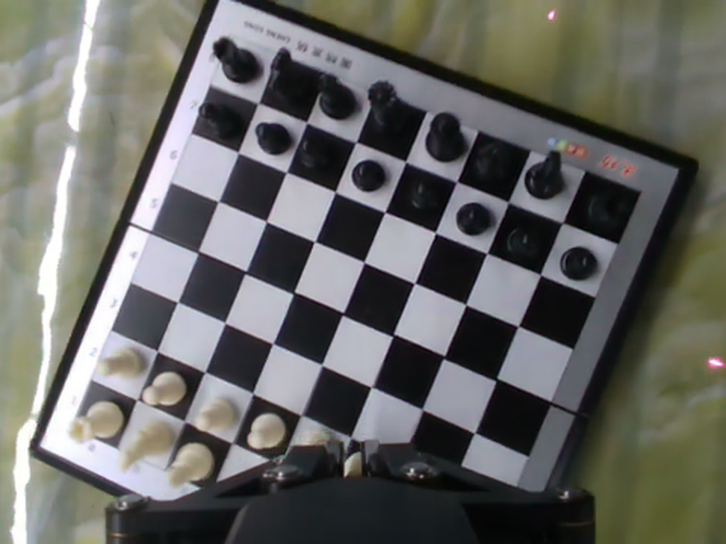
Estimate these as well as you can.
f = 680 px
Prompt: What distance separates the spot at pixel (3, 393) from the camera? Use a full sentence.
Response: The scene depth at the spot at pixel (3, 393) is 313 mm.

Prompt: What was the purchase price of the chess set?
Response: The purchase price cannot be determined from the photo.

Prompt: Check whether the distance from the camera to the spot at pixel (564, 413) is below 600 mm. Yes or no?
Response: yes

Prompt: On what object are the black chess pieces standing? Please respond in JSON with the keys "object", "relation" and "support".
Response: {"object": "black chess pieces", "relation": "on", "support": "chessboard"}

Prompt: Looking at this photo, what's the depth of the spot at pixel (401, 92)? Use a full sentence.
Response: The range from the camera to the spot at pixel (401, 92) is 277 mm.

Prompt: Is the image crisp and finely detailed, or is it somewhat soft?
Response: The image is somewhat soft, with fine details appearing blurred.

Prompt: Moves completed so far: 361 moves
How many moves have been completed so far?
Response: 361 moves

